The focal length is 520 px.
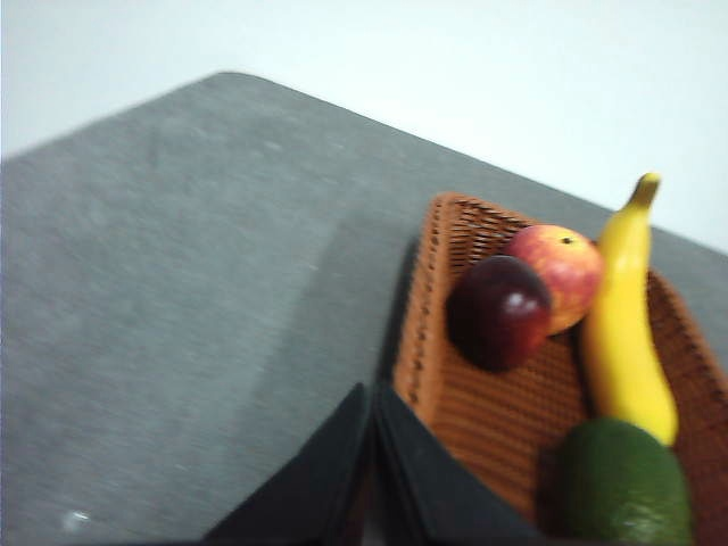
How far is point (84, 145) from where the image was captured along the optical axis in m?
0.397

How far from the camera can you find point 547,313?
0.303m

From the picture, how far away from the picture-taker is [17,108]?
0.725 m

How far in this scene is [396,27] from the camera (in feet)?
2.087

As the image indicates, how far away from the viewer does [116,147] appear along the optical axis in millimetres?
412

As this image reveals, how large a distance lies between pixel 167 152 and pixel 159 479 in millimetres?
300

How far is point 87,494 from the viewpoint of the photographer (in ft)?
0.640

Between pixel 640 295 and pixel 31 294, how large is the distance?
0.368 m

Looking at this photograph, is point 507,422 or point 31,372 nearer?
point 31,372

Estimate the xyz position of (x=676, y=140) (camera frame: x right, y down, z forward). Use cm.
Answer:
(38.8, -17.1, 66.4)

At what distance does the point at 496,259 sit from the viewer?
315 millimetres

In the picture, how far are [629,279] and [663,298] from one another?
45 millimetres

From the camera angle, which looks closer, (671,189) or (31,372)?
(31,372)

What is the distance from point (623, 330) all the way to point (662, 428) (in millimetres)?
73

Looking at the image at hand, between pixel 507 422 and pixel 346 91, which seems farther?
pixel 346 91

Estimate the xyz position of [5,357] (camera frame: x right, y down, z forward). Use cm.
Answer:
(-16.3, 3.7, 23.0)

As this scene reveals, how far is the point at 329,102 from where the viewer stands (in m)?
0.696
